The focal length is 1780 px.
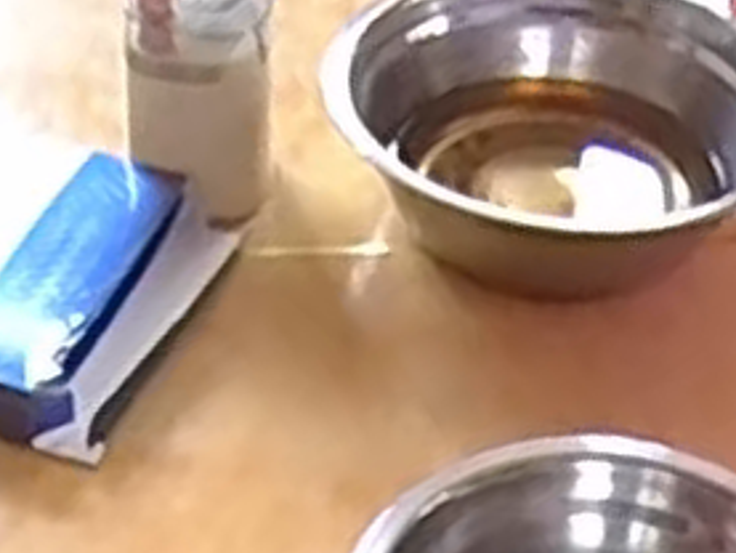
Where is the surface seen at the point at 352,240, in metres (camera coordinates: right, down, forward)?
(-0.006, -0.014, 0.673)

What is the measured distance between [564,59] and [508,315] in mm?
108

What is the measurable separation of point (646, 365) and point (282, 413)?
126mm

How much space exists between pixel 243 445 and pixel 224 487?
1.9cm

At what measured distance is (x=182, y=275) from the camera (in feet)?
2.037

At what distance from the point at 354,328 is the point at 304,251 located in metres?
0.055

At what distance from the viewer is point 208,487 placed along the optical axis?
0.556m

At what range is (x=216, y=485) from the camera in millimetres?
557

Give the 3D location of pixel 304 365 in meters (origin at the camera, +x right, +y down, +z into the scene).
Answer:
(-0.021, 0.030, 0.597)

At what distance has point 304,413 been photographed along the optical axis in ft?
1.896

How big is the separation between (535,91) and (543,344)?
117 mm

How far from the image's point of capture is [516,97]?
2.258ft

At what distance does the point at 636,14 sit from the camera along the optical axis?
0.682m

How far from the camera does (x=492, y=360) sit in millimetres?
612

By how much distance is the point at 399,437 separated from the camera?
576 millimetres

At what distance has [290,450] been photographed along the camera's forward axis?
0.566m

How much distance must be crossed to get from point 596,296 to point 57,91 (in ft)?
0.848

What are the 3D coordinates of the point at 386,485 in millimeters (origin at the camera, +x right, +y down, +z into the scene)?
(6, 65, 559)
